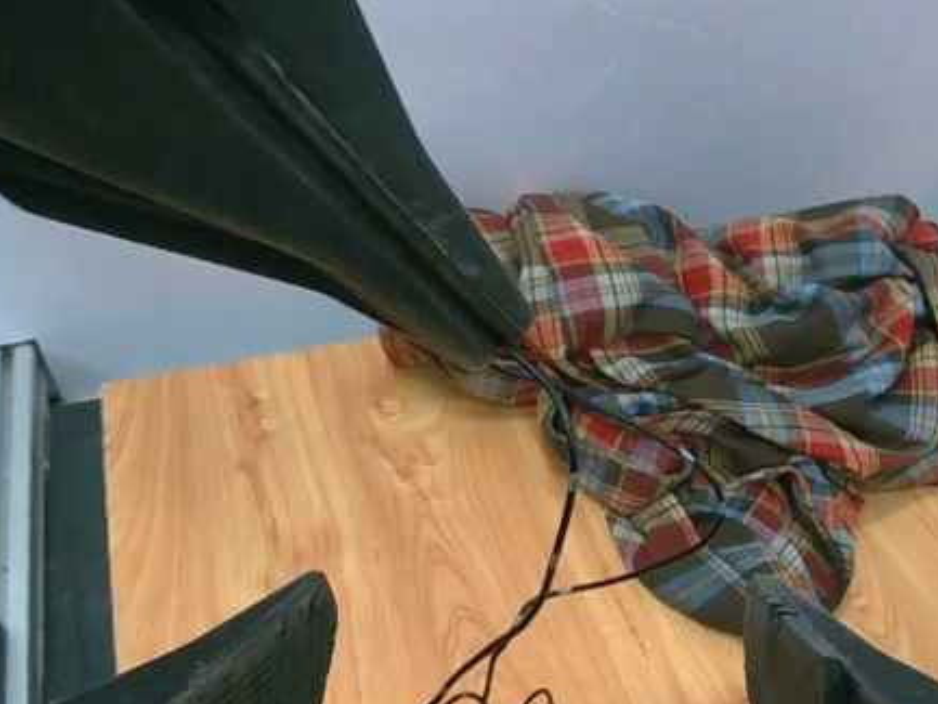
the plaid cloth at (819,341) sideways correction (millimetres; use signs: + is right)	+144
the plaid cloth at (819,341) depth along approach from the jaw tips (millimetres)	327
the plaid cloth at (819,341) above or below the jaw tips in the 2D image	above
